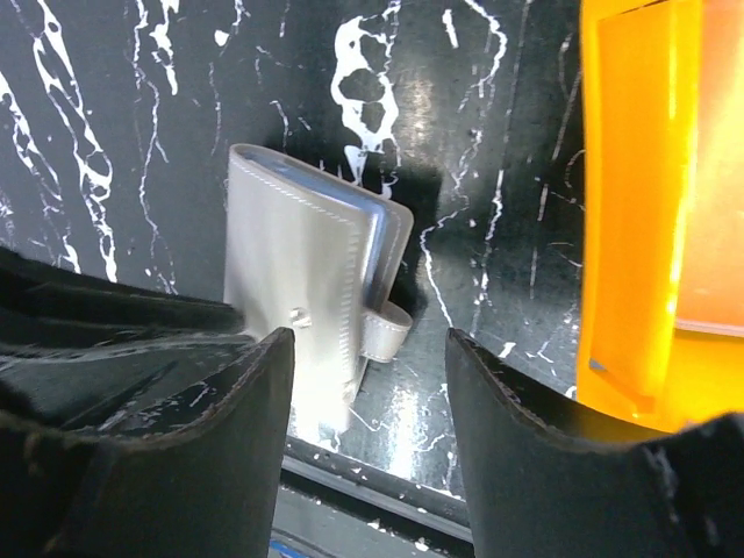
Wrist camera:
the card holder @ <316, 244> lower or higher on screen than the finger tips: higher
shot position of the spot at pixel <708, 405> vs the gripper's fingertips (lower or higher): lower
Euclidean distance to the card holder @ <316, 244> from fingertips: 4cm
